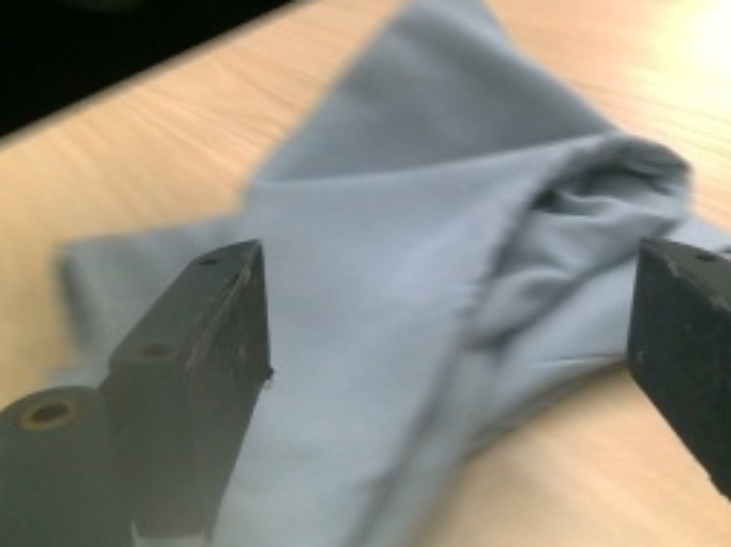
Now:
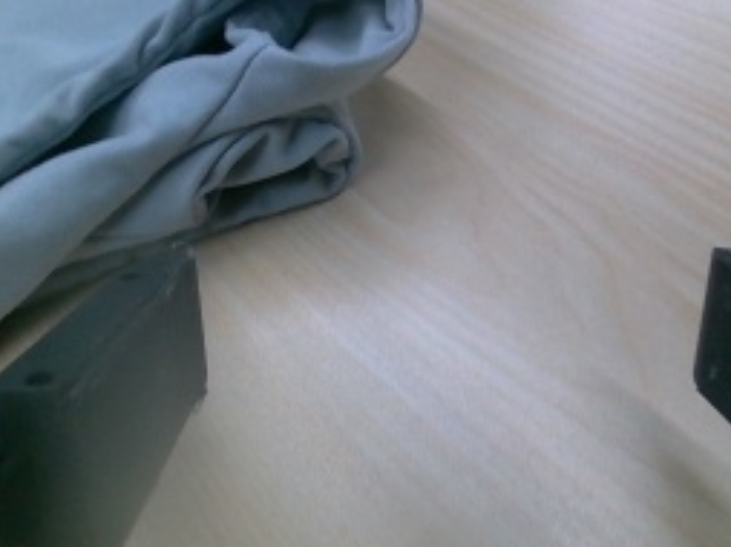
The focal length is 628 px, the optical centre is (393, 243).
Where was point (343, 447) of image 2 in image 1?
out of view
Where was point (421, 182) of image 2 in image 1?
out of view
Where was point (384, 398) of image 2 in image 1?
out of view
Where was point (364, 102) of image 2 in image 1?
hidden
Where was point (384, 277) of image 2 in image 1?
out of view
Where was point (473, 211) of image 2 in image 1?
out of view
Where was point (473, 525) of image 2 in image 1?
out of view
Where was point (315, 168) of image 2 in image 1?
hidden
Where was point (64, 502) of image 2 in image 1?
on the gripper
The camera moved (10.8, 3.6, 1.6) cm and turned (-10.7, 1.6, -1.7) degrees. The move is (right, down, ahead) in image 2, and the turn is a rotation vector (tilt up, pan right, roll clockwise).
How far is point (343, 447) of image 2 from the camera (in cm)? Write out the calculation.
Match in image 1: out of view, so can't triangulate
Estimated depth: about 12.2 cm
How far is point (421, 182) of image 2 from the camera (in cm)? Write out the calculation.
Match in image 1: out of view, so can't triangulate
Estimated depth: about 16.3 cm
